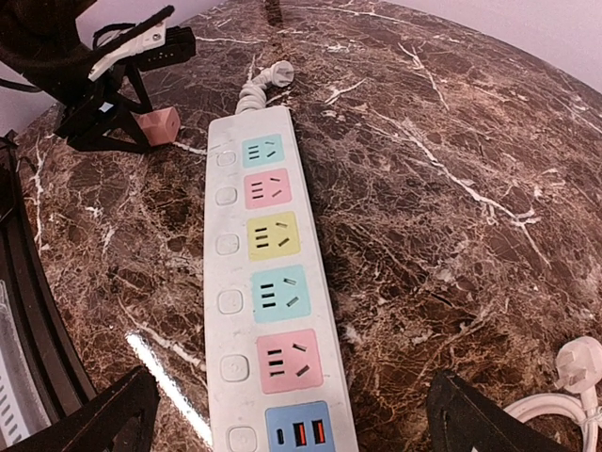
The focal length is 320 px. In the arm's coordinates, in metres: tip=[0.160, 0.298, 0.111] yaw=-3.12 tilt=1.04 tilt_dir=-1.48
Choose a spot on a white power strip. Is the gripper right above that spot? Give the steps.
White power strip: pixel (278, 397)
Spot straight below the gripper: (309, 402)
Error right in the picture ~ -0.016 m
Error up in the picture ~ 0.003 m
Picture right, in the arm's axes = (cos(yaw), sin(yaw)) = (cos(-3.12), sin(-3.12)) = (-1.000, -0.022)
Picture up, in the arm's axes = (-sin(yaw), cos(yaw)) = (0.022, -1.000)
Move = error right * picture right + error up * picture up = -0.016 * (-1.000, -0.022) + 0.003 * (0.022, -1.000) = (0.016, -0.003) m
Target = tip + move = (0.160, 0.298) + (0.016, -0.003) = (0.176, 0.295) m
Distance to move = sqrt(0.016**2 + (-0.003)**2) = 0.016 m
Lined up (within 0.02 m)? 0.016 < 0.02, so yes
